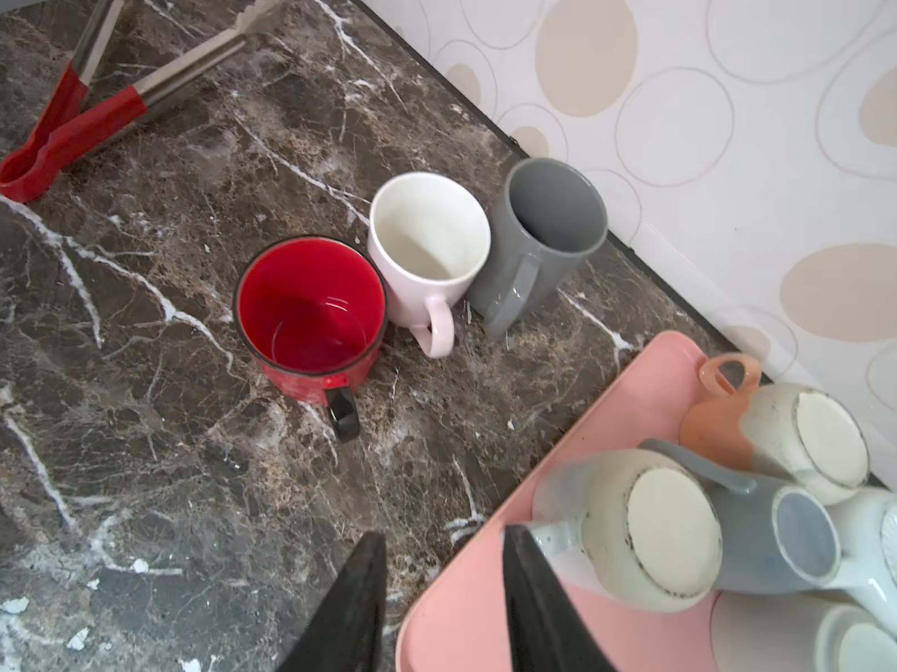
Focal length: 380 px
**Panning a tight window horizontally from the cream mug at (627, 533) toward the grey mug at (780, 535): is that a pan to the right or left?**
right

**If a robot that mixes up left and right were told to grab the one on the left in this view, which of the cream mug at (627, 533) or the grey mug at (780, 535) would it grab?**
the grey mug

